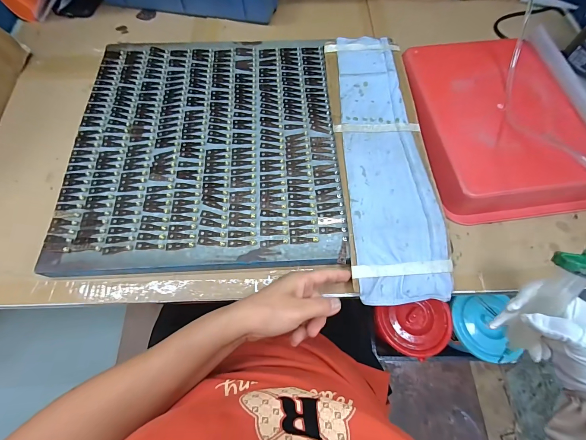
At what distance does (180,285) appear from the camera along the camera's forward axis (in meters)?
0.337

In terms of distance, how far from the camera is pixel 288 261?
0.329m

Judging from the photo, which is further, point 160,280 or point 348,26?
point 348,26

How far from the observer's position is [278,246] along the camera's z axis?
334 mm

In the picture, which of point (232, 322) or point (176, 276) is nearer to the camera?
point (232, 322)

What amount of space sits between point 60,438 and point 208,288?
17.0cm

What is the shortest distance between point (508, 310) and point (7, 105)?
78.3cm

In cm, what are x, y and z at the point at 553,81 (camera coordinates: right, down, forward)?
(39.4, -20.9, 41.2)

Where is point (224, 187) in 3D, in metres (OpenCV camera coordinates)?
(-0.093, -0.044, 0.368)

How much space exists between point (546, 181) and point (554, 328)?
0.178 m

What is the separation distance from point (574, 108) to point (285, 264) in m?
0.474

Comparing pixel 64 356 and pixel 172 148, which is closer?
pixel 172 148

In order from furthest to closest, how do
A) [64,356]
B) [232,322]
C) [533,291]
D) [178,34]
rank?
[64,356] > [178,34] > [533,291] > [232,322]

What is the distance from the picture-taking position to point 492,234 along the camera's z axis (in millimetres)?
369

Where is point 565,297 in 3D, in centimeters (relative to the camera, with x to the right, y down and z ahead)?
(28.2, 8.0, 28.2)

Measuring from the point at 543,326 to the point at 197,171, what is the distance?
43.3 centimetres

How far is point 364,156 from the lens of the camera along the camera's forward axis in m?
0.378

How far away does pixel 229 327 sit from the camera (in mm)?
248

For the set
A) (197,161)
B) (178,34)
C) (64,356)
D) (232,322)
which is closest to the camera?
(232,322)

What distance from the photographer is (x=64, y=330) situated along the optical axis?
1324mm

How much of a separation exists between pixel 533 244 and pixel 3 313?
168.7 centimetres

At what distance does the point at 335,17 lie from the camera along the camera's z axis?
0.549 meters

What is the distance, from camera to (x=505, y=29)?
53.3 centimetres
